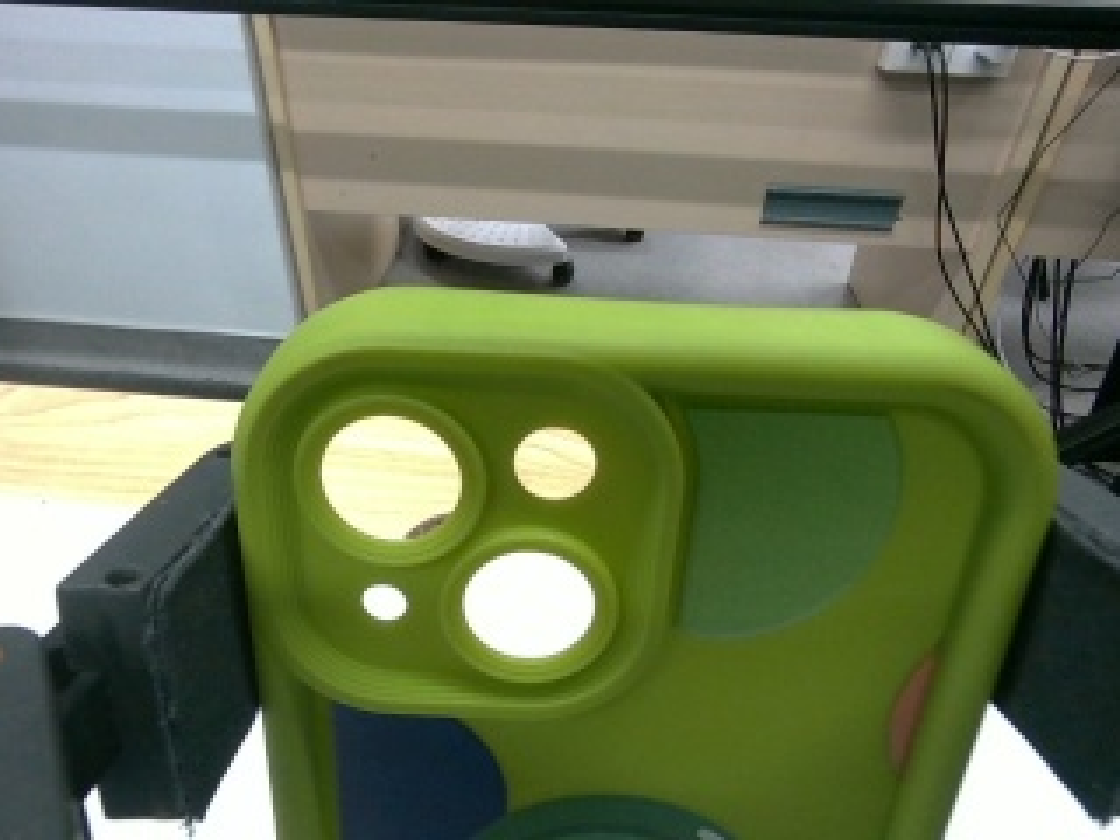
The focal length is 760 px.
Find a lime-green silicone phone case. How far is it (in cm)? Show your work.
Location: (799, 526)
Edge pixels: (246, 565), (1030, 565)
Apparent size = 1030 − 246 = 784 px
Physical size ≈ 7.8 cm
Distance = focal length × physical size / apparent size = 760 × 7.8 / 784 = 7.6 cm
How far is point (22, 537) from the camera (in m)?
0.259
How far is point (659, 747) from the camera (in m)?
0.086
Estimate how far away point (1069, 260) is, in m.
1.296
